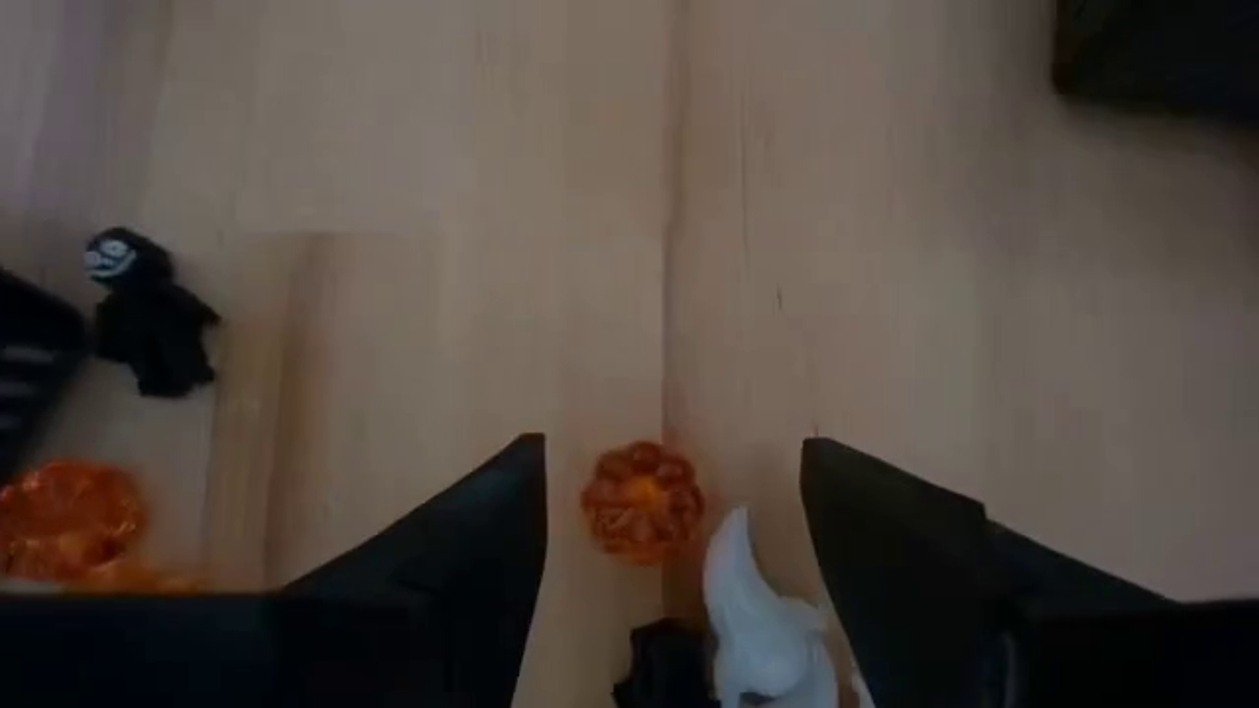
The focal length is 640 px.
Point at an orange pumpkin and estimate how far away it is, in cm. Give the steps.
Position in the image: (644, 500)
Edge pixels: (617, 555), (671, 448)
Apparent span = √((671 - 617)² + (555 - 448)²) = 120 px
Physical span ≈ 2.3 cm
Distance = focal length · physical span / apparent span = 640 · 2.3 / 120 = 12.3 cm
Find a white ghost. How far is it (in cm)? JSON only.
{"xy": [758, 620], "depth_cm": 11.7}
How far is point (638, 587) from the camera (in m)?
0.124
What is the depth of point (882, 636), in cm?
8.2
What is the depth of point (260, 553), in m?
0.125
